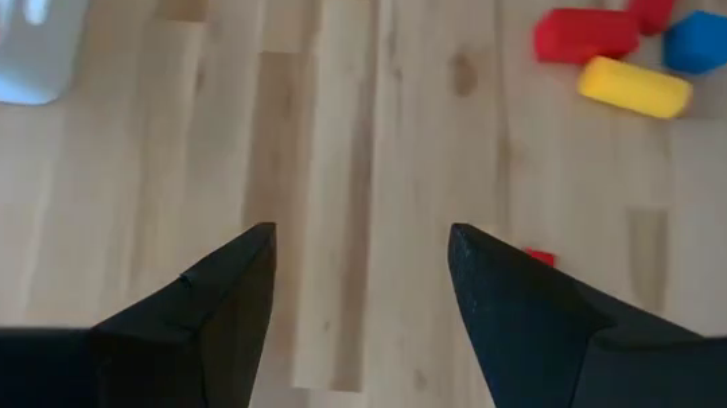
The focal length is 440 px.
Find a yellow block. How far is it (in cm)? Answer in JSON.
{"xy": [618, 84], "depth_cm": 30.0}
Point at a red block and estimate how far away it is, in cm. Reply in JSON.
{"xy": [579, 35], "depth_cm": 30.1}
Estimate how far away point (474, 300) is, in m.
0.09
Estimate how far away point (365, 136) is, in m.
0.31
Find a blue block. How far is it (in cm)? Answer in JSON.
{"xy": [702, 37], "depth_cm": 30.3}
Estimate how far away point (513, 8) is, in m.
0.34
